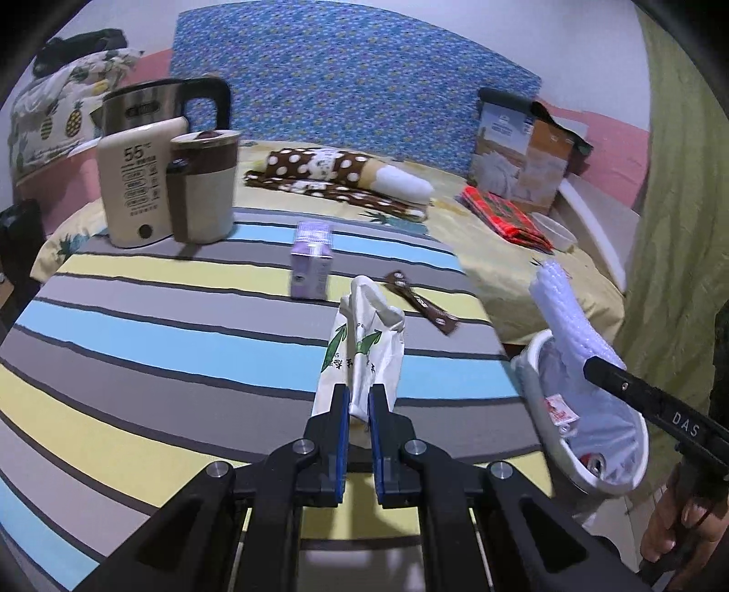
Side to side, the width of the purple carton near [312, 241] is about 4cm.
